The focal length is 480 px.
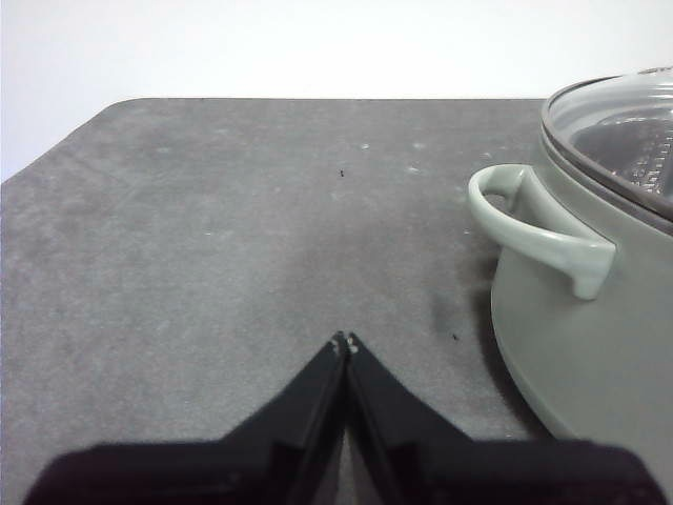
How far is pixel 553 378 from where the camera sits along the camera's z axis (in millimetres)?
218

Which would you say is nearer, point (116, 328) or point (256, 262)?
point (116, 328)

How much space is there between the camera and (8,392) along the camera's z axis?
0.268 metres

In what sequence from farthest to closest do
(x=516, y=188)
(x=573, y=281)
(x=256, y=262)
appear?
(x=256, y=262) → (x=516, y=188) → (x=573, y=281)

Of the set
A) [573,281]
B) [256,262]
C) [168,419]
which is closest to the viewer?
[573,281]

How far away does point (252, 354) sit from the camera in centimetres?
29.4

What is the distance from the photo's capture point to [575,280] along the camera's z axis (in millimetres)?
183

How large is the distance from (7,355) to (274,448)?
30.8 cm

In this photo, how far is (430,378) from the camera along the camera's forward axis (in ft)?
0.915

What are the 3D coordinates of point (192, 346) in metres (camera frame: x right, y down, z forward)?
(-0.094, 0.058, 0.298)

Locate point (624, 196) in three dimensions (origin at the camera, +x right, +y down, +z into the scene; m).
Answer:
(0.097, -0.020, 0.166)

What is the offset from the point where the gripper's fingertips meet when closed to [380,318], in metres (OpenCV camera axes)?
(0.024, 0.017, 0.189)

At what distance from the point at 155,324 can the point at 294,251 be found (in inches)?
4.74

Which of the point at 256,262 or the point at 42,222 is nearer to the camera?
the point at 256,262

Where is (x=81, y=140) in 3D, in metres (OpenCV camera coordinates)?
(-0.322, -0.138, 0.588)

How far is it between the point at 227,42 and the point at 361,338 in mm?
555

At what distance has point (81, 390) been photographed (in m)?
0.270

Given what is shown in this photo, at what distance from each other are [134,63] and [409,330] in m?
0.619

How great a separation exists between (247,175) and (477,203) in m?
0.352

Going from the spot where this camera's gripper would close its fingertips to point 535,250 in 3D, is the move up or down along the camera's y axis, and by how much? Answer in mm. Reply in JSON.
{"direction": "up", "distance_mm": 28}

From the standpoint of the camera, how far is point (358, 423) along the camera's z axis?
98mm

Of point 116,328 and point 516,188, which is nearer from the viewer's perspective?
point 516,188

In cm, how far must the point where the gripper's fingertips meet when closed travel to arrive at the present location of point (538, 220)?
11.8

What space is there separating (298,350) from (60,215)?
28.1 cm

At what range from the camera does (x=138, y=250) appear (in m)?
0.386

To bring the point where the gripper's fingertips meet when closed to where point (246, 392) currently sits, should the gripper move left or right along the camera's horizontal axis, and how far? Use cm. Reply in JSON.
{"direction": "left", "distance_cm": 5.5}

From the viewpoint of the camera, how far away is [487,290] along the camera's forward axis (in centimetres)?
34.6
